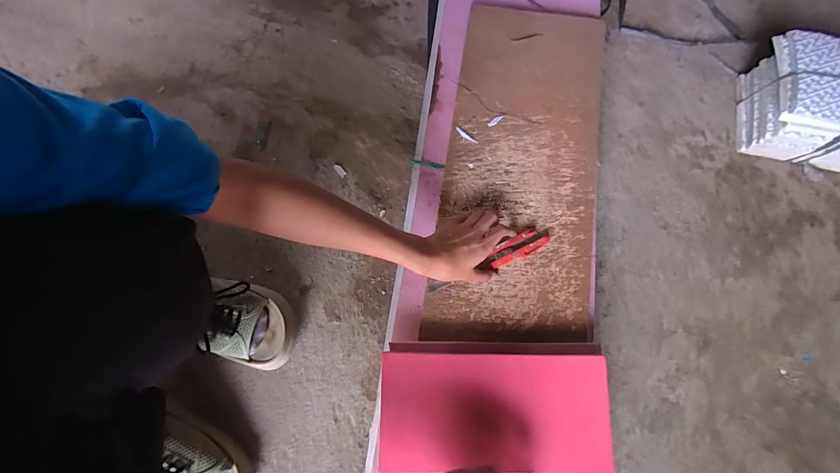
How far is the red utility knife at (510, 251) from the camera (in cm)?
49.7
